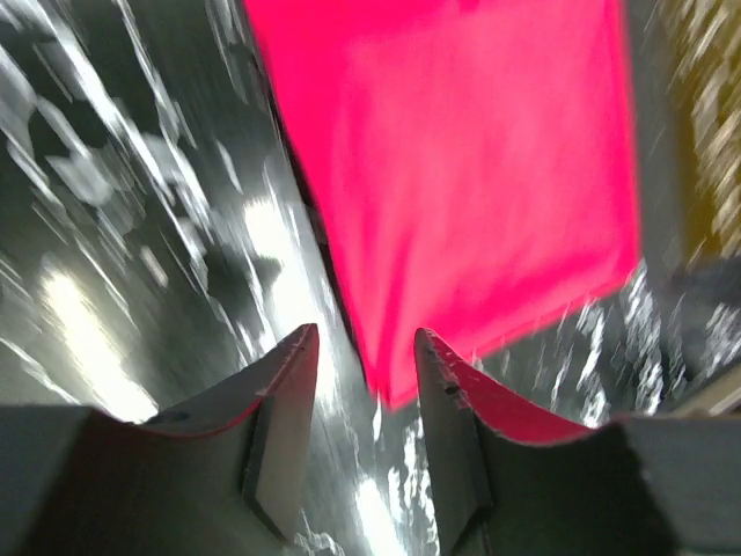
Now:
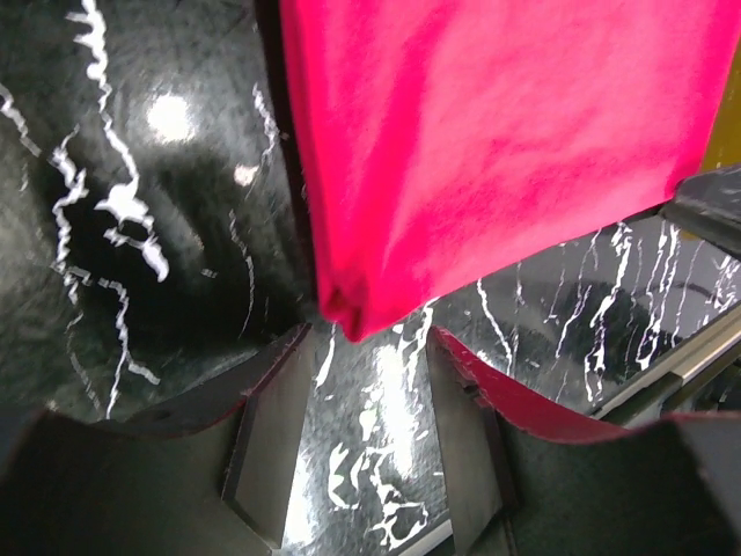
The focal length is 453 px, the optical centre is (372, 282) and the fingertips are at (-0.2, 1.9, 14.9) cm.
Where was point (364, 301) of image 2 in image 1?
[389, 379]
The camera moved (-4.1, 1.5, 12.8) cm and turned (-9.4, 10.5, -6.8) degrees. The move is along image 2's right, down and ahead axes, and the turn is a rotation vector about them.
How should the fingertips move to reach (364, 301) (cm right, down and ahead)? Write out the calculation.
Same point in image 1: (389, 379)
Lens distortion: small
Corrected for the turn = (389, 379) rotated by (9.4, -10.5, 6.8) degrees = (299, 300)
Disparity in x = 299 − 364 = -65 px
Pixels from centre = 299 − 372 = -73 px
Depth = (focal length × move right − pixels from centre × move ahead) ÷ disparity = (453 × (-4.1) − (-73) × 12.8) ÷ (-65) = (-1857.3 − (-934.4)) ÷ (-65) = -922.9 ÷ (-65) = 14.2 cm
Right of the camera = (x − centre x) × depth ÷ focal length = (364 − 372) × 14.2 ÷ 453 = -0.3 cm
Down from the camera = (y − centre y) × depth ÷ focal length = (301 − 282) × 14.2 ÷ 453 = 0.6 cm
From the fingertips = (right, down, depth) − fingertips = (-0.3, 0.6, 14.2) − (-0.2, 1.9, 14.9) = (-0.1, -1.3, -0.7) cm
Between the fingers? maybe
